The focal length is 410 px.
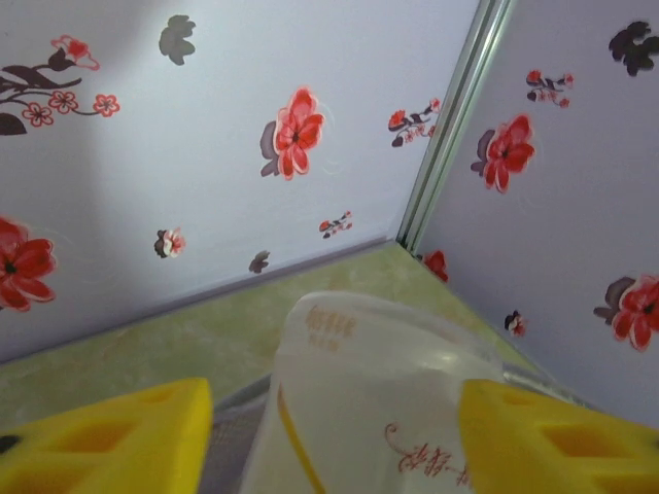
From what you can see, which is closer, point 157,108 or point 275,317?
point 157,108

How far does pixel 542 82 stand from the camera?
54.0 centimetres

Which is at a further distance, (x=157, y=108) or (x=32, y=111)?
(x=157, y=108)

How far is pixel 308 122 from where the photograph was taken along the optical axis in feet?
1.661

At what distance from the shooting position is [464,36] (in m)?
0.572

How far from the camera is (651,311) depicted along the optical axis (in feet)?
1.642

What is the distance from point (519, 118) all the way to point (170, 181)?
479 millimetres

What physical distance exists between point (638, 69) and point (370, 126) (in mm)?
318

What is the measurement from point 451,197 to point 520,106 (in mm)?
185

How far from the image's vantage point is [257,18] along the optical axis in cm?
39.6

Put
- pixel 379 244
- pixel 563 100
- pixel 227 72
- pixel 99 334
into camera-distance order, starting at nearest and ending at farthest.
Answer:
pixel 227 72
pixel 99 334
pixel 563 100
pixel 379 244

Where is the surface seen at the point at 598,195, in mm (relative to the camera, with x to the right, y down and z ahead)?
(348, -67, 518)

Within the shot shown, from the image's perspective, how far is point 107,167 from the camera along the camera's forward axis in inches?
15.62

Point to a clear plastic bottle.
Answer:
(371, 391)

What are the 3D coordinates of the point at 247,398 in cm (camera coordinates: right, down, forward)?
(-3.2, 6.0, 15.8)

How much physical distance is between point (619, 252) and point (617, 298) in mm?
63

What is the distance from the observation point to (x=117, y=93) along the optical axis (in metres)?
0.365

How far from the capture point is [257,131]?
18.55 inches
